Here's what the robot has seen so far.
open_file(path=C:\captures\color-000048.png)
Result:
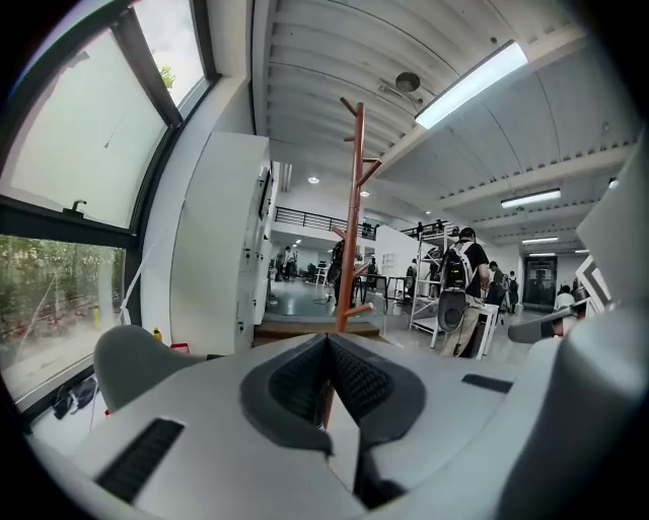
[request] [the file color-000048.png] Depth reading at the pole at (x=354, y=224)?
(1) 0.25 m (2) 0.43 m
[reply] 2
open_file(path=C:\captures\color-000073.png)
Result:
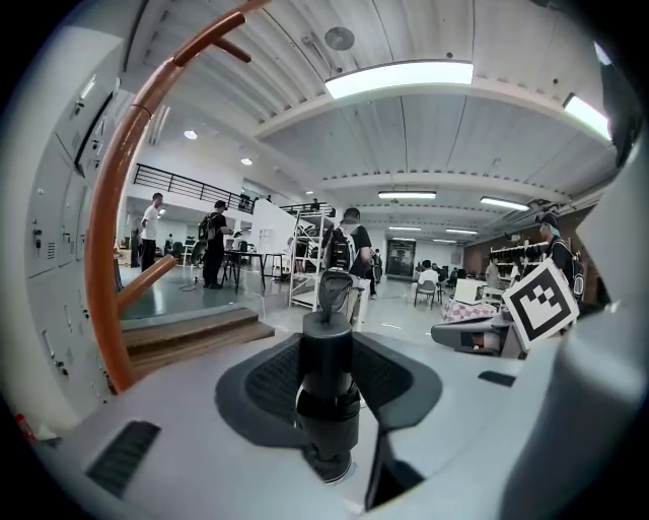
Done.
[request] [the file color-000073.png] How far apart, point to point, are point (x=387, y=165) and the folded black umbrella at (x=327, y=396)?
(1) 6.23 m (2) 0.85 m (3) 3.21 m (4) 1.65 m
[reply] 3
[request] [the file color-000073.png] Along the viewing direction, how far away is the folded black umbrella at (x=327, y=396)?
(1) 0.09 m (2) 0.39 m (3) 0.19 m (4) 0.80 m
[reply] 1
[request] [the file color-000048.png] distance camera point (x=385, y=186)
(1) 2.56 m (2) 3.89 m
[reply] 1
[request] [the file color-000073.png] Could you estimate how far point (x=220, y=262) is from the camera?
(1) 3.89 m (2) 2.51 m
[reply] 2
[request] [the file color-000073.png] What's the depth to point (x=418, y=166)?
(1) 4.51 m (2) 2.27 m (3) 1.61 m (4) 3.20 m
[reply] 2
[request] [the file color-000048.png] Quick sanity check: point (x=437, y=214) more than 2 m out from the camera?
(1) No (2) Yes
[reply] 2
